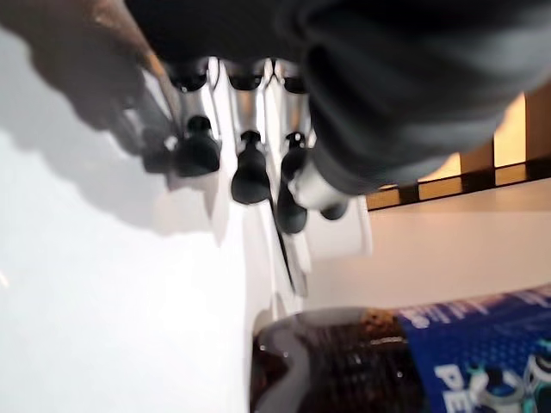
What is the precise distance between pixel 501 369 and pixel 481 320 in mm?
18

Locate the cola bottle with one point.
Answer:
(387, 361)

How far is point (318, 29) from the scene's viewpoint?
0.159 ft

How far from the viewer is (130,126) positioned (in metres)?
0.063

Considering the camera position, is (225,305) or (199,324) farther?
(225,305)

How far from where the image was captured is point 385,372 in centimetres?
9.4

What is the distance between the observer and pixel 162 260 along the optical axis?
66mm

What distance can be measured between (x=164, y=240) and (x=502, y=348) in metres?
0.114

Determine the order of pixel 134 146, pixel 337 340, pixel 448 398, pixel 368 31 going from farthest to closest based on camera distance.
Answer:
pixel 337 340, pixel 448 398, pixel 134 146, pixel 368 31

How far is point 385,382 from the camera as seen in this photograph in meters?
0.092

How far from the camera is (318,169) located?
0.076m

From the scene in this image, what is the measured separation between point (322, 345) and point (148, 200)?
0.083 meters

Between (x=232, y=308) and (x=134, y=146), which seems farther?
(x=232, y=308)

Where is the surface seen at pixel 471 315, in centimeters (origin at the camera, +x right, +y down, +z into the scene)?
(7.4, 3.6, 10.5)

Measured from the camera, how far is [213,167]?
0.085m

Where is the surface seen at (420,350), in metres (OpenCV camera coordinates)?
(0.050, 0.046, 0.097)

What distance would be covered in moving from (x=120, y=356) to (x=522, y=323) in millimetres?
125

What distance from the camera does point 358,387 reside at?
9.2 centimetres
